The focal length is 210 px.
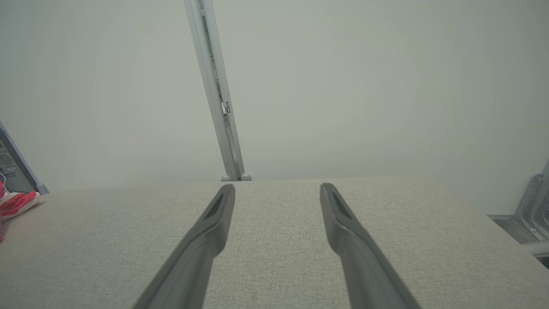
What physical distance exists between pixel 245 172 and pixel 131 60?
51.5 cm

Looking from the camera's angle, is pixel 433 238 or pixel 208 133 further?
pixel 208 133

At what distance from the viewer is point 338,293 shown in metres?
0.22

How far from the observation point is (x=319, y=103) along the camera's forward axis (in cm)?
64.3

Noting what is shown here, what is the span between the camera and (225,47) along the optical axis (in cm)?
61.4

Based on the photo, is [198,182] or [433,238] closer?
[433,238]

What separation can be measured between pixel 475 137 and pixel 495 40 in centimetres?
25.6

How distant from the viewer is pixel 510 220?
0.68 metres

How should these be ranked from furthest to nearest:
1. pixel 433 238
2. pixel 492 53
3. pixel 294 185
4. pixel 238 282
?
pixel 492 53, pixel 294 185, pixel 433 238, pixel 238 282

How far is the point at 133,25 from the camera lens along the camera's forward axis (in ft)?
1.99

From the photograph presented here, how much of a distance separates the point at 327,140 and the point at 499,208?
0.64 metres

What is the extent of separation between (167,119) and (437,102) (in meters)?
0.84

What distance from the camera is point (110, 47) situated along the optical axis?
2.123ft

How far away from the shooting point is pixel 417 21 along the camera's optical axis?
1.674ft

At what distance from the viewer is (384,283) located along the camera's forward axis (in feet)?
0.19

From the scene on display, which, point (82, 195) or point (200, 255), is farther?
point (82, 195)

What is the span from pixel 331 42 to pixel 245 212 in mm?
506

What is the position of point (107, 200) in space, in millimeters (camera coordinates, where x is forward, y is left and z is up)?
(466, 368, -65)

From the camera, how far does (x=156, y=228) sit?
0.34 m

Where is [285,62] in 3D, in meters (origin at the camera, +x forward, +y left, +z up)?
(0.606, -0.033, 0.313)

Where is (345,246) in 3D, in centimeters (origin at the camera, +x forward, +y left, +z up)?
(7.7, -2.6, -2.7)

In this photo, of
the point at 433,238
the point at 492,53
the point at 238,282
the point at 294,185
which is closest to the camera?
the point at 238,282

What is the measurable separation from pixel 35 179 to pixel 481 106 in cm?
177.7
